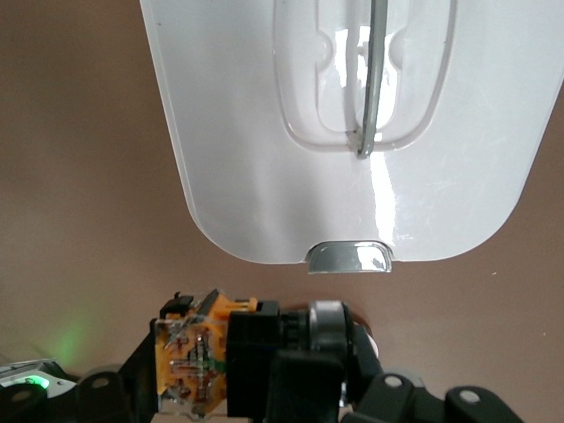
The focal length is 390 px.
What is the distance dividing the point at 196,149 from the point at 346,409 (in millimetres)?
172

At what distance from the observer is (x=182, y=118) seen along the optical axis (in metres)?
0.239

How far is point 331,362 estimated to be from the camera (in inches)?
4.55

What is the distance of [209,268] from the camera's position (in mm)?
519

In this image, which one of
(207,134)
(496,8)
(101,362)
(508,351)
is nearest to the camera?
(496,8)

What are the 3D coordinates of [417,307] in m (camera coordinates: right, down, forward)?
(0.193, 0.137, 0.554)

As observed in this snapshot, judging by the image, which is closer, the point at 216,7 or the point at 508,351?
the point at 216,7

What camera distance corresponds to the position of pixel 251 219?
281 millimetres

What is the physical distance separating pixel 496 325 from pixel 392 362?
6.57 inches

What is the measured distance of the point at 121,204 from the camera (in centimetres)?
46.4

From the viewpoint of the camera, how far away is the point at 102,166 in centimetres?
43.5

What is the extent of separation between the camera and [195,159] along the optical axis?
0.835ft

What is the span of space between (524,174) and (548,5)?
0.339ft

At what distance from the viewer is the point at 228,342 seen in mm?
122

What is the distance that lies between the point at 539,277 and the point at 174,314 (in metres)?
0.540

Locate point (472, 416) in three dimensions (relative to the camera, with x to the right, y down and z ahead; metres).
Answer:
(0.047, 0.051, 0.096)

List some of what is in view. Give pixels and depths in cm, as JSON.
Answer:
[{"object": "orange switch", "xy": [195, 353], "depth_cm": 12.4}]
